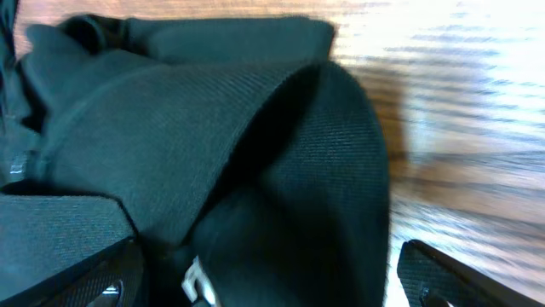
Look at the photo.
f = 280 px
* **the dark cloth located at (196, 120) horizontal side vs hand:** Left
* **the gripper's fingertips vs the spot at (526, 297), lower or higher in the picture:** Higher
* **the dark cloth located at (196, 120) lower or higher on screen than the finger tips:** Higher
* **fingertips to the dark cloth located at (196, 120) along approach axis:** 0.8 centimetres
